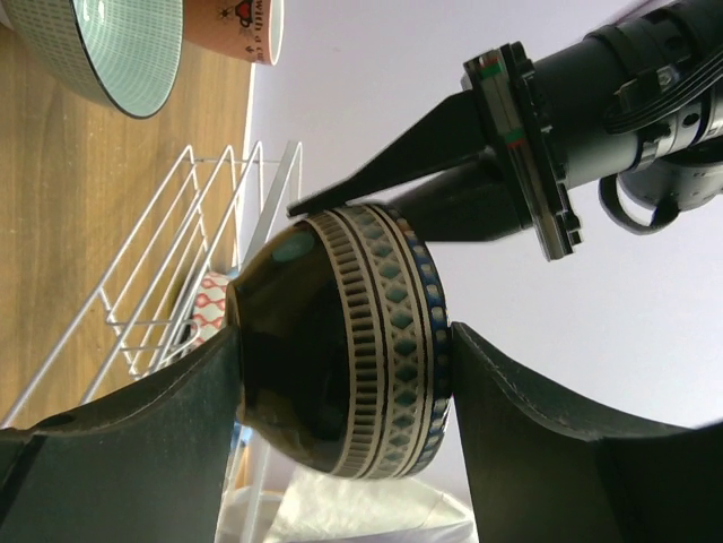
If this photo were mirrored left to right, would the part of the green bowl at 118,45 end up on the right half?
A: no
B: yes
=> B: yes
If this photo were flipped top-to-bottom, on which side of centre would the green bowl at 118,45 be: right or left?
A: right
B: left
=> B: left
